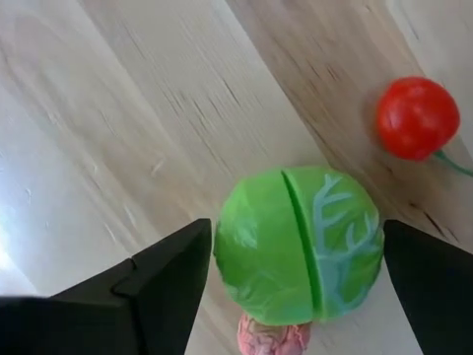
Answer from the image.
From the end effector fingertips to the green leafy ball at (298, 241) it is 2.5 centimetres.
